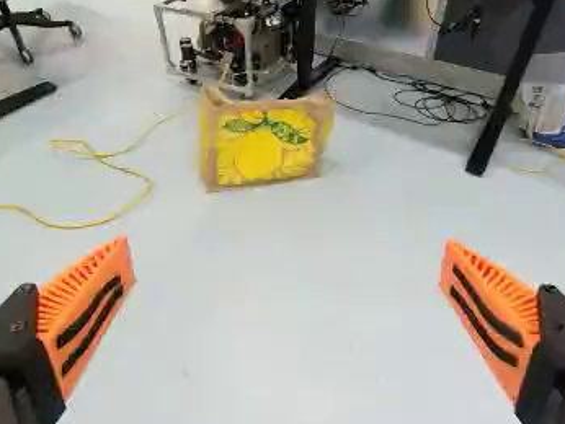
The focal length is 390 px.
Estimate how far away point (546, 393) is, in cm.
11.1
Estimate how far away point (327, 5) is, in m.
1.95
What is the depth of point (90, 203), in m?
1.36
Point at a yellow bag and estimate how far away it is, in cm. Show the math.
Position in the image: (266, 145)
Opposite edges: (262, 183), (266, 99)
Apparent span = √((266 - 262)² + (183 - 99)²) = 84 px
Physical span ≈ 29.6 cm
Distance from the camera = focal length × physical span / apparent span = 390 × 29.6 / 84 = 137.4 cm
